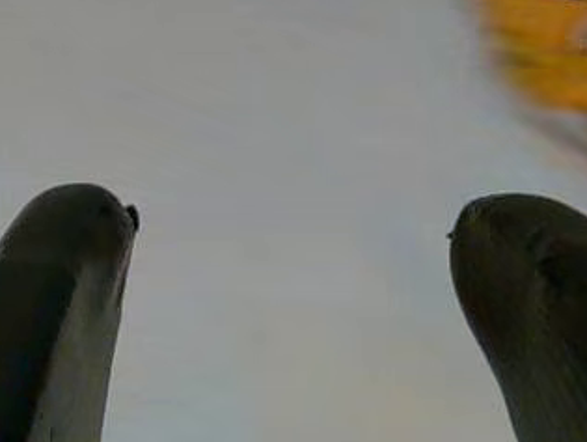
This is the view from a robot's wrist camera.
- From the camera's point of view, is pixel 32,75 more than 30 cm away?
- yes
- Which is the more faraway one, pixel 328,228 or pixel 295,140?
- pixel 295,140
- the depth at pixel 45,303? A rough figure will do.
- approximately 7 cm
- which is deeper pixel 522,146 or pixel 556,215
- pixel 522,146
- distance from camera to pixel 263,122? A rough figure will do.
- approximately 49 cm
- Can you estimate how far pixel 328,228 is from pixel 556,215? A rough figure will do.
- approximately 31 cm
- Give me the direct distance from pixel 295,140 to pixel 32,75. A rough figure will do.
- approximately 20 cm
